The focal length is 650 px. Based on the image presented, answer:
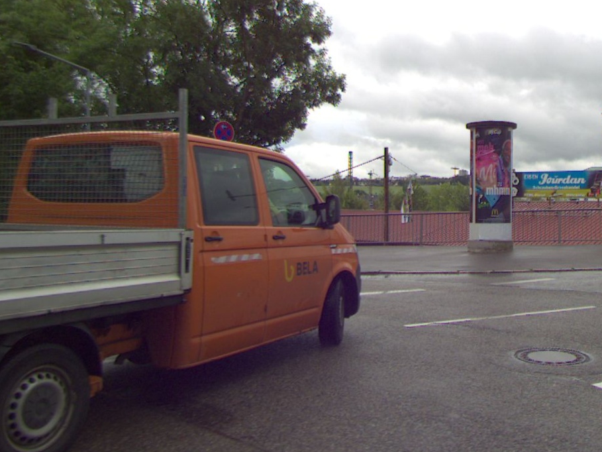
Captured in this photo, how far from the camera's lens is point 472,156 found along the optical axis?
57.0 ft

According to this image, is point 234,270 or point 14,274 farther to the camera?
point 234,270

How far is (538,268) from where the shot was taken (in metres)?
13.8

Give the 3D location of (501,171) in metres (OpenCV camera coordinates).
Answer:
(5.44, -1.40, 17.17)

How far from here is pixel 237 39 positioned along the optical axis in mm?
26650

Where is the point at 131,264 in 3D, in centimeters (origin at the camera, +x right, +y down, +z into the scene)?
(-102, 22, 427)

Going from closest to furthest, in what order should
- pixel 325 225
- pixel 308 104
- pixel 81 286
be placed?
pixel 81 286 → pixel 325 225 → pixel 308 104

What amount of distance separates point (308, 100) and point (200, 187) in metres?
22.9

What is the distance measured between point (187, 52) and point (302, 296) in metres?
22.8

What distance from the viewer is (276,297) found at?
5582mm

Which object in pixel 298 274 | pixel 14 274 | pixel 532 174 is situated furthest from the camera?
pixel 532 174

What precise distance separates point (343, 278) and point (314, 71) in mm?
23596

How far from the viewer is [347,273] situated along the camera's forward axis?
6.51 m

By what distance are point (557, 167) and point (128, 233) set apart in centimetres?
4863

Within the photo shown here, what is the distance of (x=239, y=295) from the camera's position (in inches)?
203

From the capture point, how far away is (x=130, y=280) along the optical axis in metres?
4.21

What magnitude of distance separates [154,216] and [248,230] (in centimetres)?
96

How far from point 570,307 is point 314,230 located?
4.20 metres

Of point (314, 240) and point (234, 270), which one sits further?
point (314, 240)

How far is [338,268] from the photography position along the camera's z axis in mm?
6498

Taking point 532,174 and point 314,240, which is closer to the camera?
point 314,240

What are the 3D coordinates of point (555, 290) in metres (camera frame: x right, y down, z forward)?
(4.07, 1.02, 10.03)

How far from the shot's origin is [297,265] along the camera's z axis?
583cm
